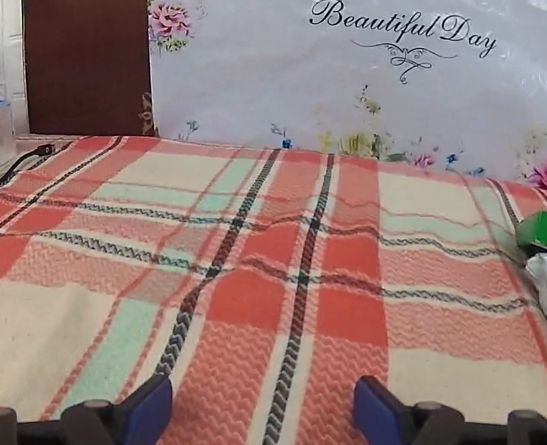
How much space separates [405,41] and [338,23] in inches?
2.32

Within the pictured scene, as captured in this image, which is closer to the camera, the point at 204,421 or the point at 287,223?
the point at 204,421

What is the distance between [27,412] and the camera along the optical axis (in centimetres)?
12.7

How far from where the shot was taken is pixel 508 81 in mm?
347

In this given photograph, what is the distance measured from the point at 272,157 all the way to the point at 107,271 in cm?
19.2

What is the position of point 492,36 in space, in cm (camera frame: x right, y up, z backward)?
(19.1, 16.9, -33.3)

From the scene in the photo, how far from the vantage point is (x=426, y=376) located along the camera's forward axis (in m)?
0.157

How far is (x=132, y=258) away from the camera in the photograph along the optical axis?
215mm

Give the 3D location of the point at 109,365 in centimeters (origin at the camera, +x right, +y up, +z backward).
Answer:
(-6.2, -5.3, -15.4)

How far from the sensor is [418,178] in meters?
0.339

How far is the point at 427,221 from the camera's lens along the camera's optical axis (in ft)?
0.883

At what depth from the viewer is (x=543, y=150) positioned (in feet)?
1.196

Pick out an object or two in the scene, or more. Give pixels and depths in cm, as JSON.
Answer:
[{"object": "dark brown board", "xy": [83, 23], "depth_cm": 38.4}, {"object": "woven cloth", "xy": [273, 279], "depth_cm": 20.7}]

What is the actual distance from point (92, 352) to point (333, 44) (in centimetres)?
31.3

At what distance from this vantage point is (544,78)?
33.8 cm

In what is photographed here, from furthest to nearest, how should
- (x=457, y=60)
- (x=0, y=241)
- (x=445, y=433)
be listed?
(x=457, y=60) → (x=0, y=241) → (x=445, y=433)

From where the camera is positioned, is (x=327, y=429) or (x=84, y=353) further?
(x=84, y=353)

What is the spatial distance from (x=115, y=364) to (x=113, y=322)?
24 mm
